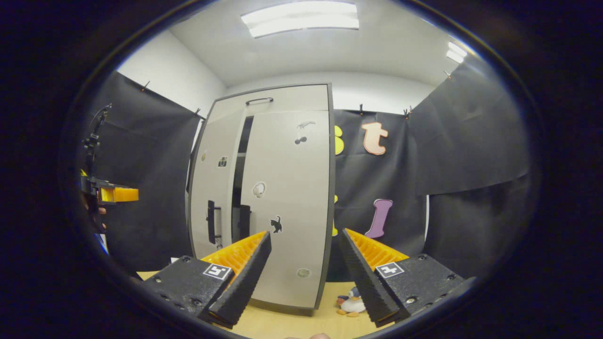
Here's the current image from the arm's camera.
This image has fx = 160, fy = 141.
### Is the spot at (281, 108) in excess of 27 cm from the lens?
Yep.

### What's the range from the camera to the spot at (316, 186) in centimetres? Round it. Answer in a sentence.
That's 38 cm.

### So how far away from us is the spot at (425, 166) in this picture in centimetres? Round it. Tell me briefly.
66 cm, roughly.

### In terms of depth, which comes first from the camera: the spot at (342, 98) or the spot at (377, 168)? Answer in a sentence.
It looks like the spot at (377, 168) is nearer.

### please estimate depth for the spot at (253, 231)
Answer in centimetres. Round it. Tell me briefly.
Roughly 37 cm.

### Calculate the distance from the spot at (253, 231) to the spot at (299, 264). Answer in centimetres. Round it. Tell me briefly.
Roughly 17 cm.

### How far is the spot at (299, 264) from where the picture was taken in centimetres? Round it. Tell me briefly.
34 cm from the camera.

